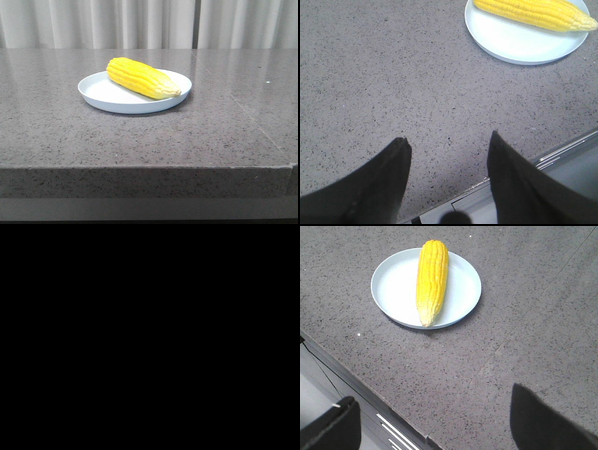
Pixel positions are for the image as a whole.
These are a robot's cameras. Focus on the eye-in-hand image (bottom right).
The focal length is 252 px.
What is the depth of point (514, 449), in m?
0.303
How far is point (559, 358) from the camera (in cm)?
37.5
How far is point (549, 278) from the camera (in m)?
0.471
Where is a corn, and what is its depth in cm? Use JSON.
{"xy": [432, 279], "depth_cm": 38.7}
